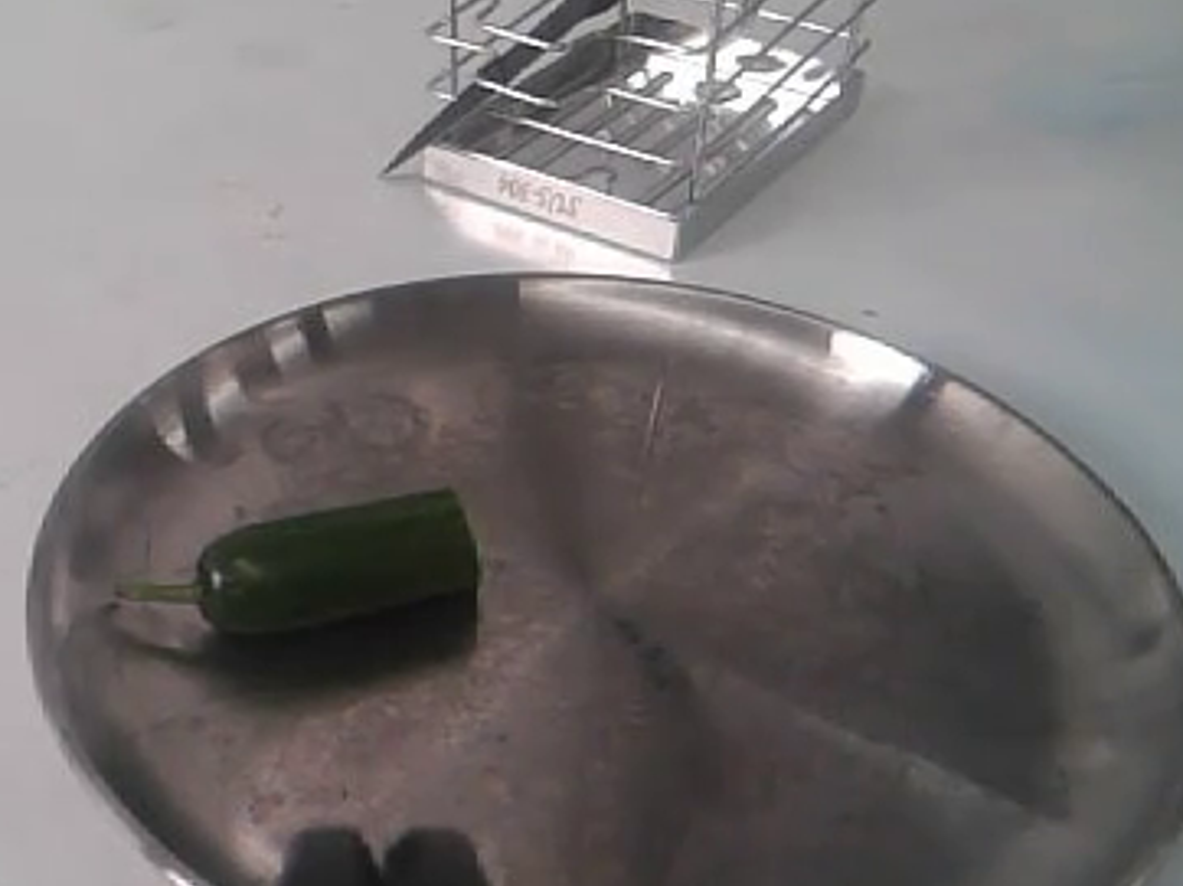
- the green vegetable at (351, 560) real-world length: 76 millimeters
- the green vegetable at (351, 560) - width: 26 millimeters
